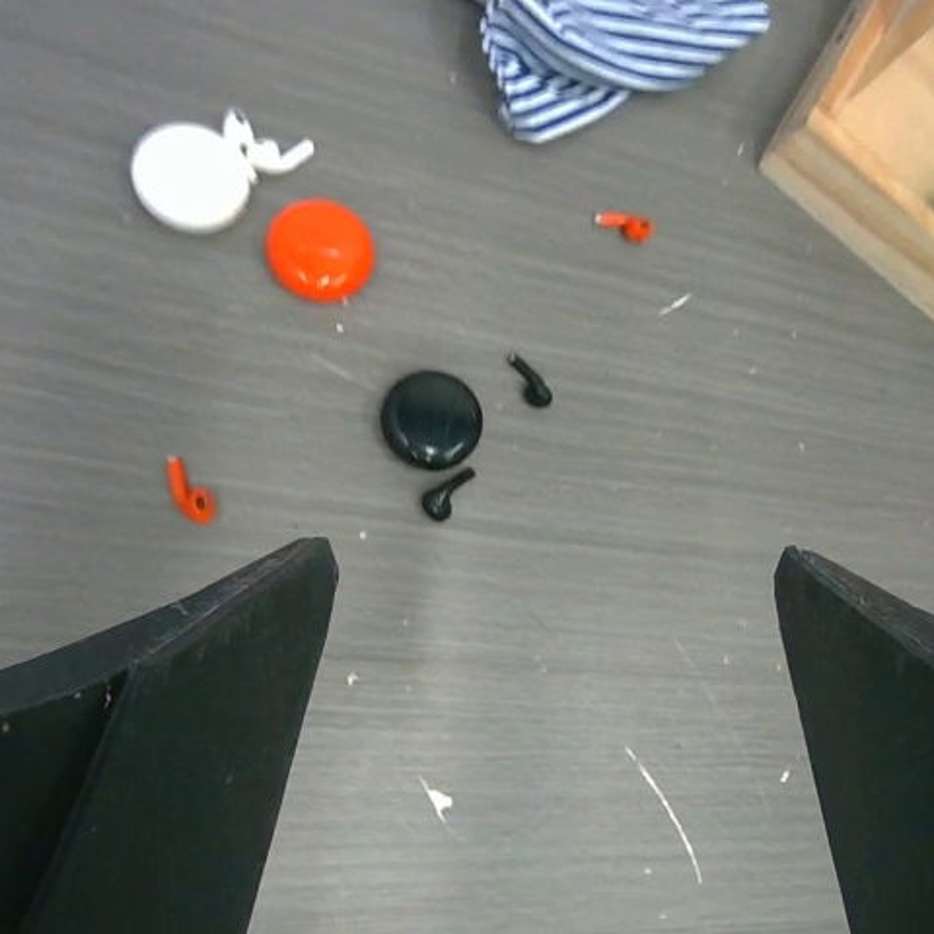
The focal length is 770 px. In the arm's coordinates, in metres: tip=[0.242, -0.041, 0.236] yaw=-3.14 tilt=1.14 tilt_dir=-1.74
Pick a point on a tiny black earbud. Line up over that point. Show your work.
Tiny black earbud: pixel (538, 397)
Where the gripper would land: (385, 605)
Gap right in the picture ≈ 0.068 m
Gap up in the picture ≈ 0.106 m
Picture right, in the arm's axes = (cos(yaw), sin(yaw)) = (cos(-3.14), sin(-3.14)) = (-1.000, -0.002)
Picture up, in the arm's axes = (-sin(yaw), cos(yaw)) = (0.002, -1.000)
Move = gap right × picture right + gap up × picture up = 0.068 × (-1.000, -0.002) + 0.106 × (0.002, -1.000) = (-0.068, -0.106) m
Target = tip + move = (0.242, -0.041) + (-0.068, -0.106) = (0.174, -0.147) m
Length of the move = √((-0.068)² + (-0.106)²) = 0.126 m
Already lined up (within 0.02 m)? 0.126 ≥ 0.02, so no
